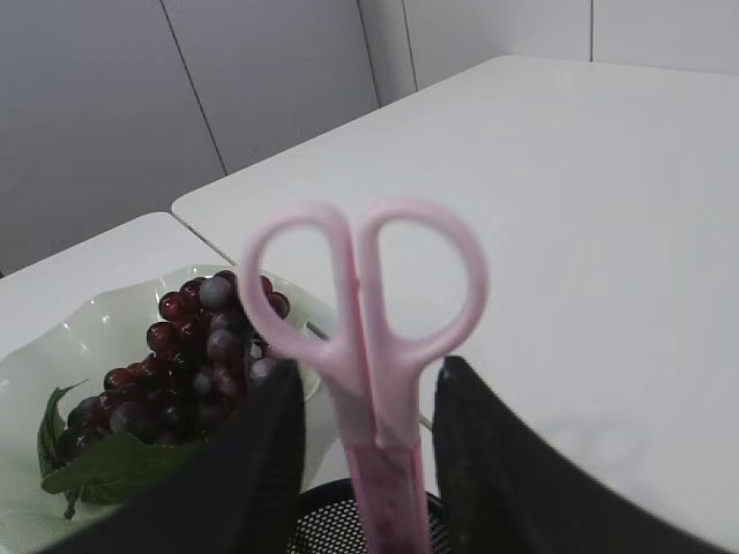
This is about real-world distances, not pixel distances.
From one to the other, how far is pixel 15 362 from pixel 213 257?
0.211 metres

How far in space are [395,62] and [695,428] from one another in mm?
1018

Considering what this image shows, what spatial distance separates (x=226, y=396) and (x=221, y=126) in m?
0.857

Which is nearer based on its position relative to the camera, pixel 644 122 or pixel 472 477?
pixel 472 477

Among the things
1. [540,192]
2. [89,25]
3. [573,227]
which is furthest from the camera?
[89,25]

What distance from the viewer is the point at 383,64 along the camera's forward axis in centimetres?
121.2

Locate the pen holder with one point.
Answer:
(357, 519)

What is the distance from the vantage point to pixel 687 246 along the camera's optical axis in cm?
42.6

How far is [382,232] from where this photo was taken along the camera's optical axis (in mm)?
537

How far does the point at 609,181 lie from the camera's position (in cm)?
53.0

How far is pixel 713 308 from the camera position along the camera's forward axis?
1.203 ft

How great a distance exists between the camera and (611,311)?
0.383 metres

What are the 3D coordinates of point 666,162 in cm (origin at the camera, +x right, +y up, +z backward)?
(27.8, 8.7, -53.8)

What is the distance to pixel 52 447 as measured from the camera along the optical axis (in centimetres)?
30.9

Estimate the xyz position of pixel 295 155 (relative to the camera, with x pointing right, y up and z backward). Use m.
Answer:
(-0.103, 0.134, -0.760)

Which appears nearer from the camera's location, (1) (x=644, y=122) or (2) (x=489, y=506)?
(2) (x=489, y=506)

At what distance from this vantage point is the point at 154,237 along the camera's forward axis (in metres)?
0.628

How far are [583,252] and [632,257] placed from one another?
0.035 metres
